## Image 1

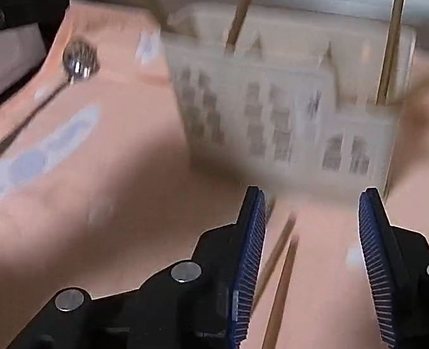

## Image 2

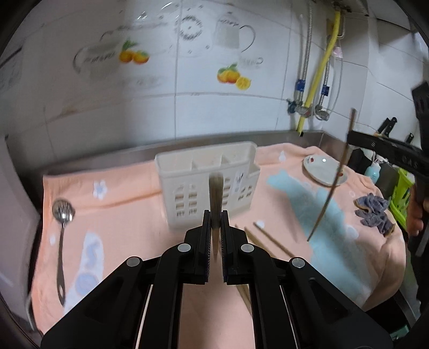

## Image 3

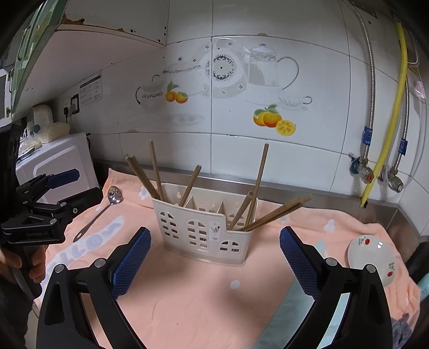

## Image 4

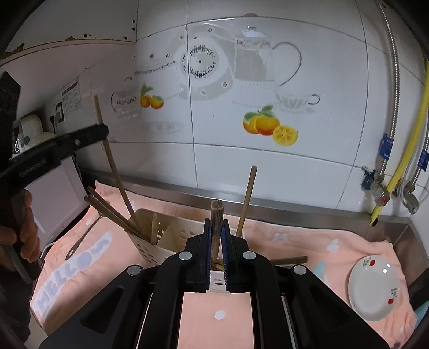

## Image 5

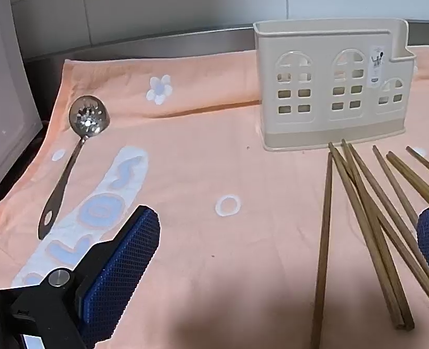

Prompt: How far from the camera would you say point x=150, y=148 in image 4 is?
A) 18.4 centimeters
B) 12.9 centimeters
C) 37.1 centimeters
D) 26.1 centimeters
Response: C

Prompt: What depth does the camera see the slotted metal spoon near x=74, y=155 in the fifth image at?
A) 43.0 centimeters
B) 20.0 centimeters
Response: A

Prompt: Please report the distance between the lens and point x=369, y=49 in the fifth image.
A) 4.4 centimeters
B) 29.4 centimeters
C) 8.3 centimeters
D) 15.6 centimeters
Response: B

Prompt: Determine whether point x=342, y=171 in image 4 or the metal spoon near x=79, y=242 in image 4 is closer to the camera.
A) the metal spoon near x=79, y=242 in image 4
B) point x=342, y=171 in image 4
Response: B

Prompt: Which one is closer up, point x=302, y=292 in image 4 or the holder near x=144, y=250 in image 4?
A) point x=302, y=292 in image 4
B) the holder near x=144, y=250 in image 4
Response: A

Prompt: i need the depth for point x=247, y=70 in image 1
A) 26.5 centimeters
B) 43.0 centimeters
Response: A

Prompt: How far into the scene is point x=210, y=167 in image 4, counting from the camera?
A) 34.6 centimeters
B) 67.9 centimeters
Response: A

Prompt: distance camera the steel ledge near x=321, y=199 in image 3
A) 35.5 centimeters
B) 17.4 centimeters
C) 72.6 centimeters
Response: A

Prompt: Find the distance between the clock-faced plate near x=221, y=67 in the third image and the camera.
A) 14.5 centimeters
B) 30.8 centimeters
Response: B

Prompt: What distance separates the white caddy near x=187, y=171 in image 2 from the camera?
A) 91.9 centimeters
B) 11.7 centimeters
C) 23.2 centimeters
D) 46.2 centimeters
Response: C

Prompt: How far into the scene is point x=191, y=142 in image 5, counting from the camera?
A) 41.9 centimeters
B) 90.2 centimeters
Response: A

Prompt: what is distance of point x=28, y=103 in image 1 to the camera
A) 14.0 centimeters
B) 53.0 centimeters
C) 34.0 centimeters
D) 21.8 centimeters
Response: B

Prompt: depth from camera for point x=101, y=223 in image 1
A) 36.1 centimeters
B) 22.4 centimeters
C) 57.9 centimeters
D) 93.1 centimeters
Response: A

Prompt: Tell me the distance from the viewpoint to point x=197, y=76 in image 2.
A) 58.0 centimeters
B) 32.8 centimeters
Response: B

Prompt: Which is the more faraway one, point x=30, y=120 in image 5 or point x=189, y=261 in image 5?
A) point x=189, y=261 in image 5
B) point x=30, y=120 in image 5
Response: B

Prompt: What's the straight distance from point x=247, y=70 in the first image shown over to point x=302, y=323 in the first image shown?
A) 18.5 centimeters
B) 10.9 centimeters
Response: A

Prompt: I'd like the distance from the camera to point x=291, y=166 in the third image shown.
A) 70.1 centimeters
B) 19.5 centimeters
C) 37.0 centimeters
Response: C

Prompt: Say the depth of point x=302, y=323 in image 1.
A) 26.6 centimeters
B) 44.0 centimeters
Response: A

